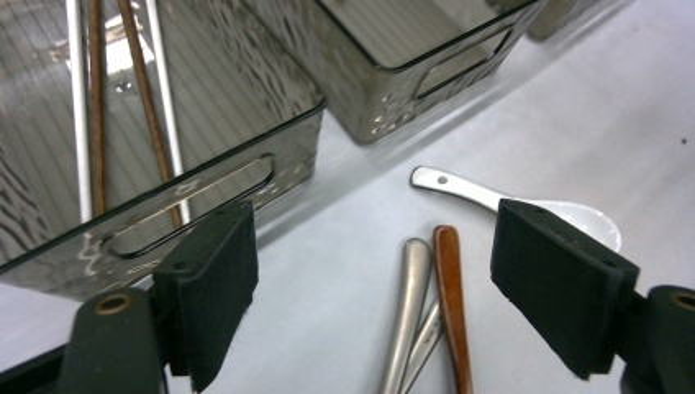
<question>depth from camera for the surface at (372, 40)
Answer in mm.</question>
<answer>Depth: 290mm.</answer>
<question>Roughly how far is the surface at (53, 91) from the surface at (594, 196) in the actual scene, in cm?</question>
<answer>I get 38.6cm.</answer>
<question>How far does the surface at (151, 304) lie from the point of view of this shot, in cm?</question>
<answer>Its depth is about 6.6cm.</answer>
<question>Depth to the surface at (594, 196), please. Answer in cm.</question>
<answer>The depth is 26.0cm.</answer>
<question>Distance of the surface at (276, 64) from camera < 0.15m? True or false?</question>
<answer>false</answer>
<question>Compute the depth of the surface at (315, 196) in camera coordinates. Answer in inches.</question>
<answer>That's 9.1in.</answer>
